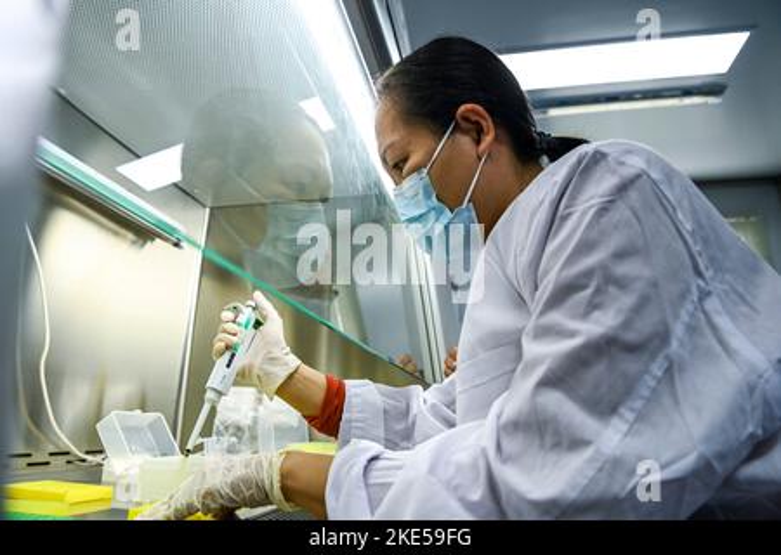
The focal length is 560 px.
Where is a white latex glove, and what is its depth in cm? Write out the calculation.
Location: (224, 488)
Edges: (139, 515), (278, 474)
Apparent size = √((278 − 139)² + (515 − 474)²) = 145 px
True size ≈ 14.4 cm
Depth = focal length × true size ÷ apparent size = 560 × 14.4 ÷ 145 = 55.6 cm
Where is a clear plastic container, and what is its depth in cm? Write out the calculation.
Location: (136, 436)
Edges: (98, 430), (176, 443)
Apparent size = √((176 − 98)² + (443 − 430)²) = 79 px
True size ≈ 10.8 cm
Depth = focal length × true size ÷ apparent size = 560 × 10.8 ÷ 79 = 76.6 cm
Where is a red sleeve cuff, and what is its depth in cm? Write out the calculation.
Location: (330, 408)
Edges: (323, 432), (337, 378)
Apparent size = √((337 − 323)² + (432 − 378)²) = 56 px
True size ≈ 8.4 cm
Depth = focal length × true size ÷ apparent size = 560 × 8.4 ÷ 56 = 84.0 cm
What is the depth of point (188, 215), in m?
0.95
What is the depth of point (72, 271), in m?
0.79
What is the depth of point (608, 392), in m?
0.42
